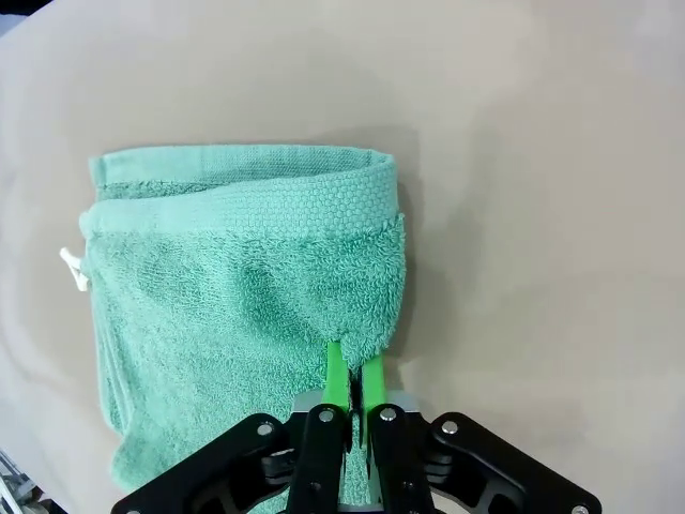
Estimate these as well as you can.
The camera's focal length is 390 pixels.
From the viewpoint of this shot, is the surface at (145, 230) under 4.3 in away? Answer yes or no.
no
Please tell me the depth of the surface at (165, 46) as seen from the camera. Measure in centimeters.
That's 16.1 cm.
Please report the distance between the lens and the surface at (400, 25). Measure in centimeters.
That's 12.9 cm.
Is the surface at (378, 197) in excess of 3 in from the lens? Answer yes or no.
yes
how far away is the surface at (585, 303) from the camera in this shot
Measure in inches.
Around 5.1 in.
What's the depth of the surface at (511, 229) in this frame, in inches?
Depth: 5.3 in.
